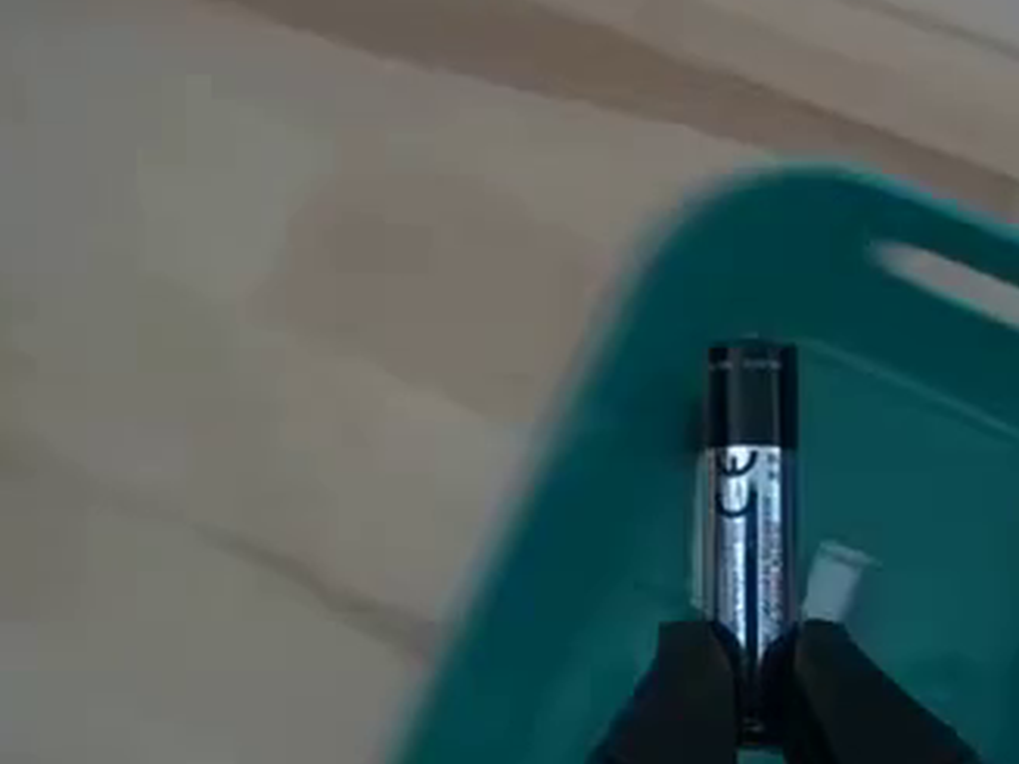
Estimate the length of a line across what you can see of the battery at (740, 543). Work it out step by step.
True size: about 1.1 cm
Endpoints: (696, 544), (793, 543)
Apparent size = sqrt((793 - 696)^2 + (544 - 543)^2) = 97 px
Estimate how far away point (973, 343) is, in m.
0.187
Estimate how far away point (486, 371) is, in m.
0.221
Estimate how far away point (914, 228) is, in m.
0.163
